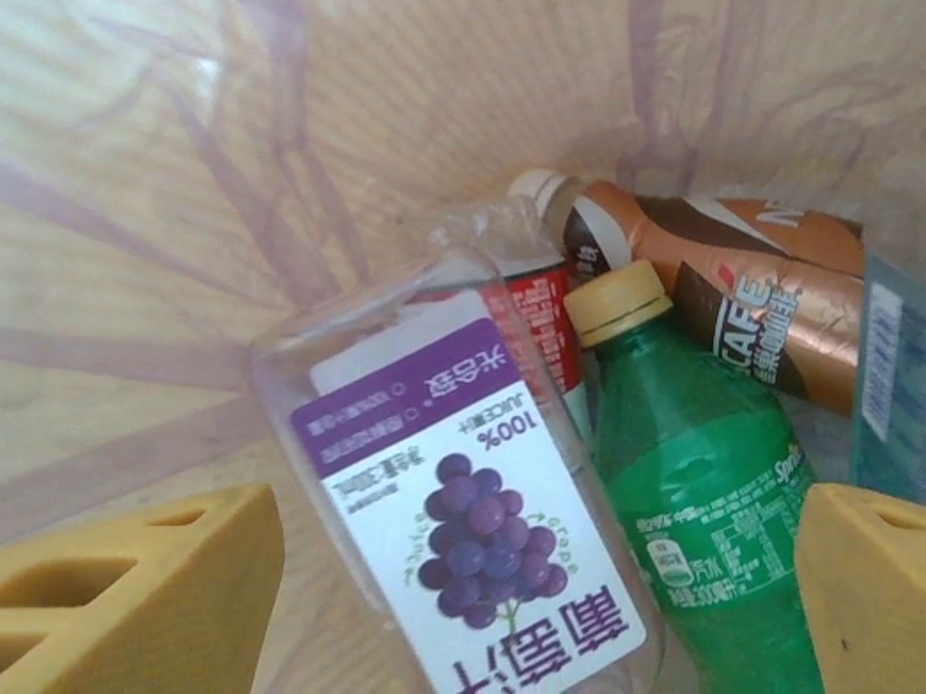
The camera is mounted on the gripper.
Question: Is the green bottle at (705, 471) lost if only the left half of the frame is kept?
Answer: yes

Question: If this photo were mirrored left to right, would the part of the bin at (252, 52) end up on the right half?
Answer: yes

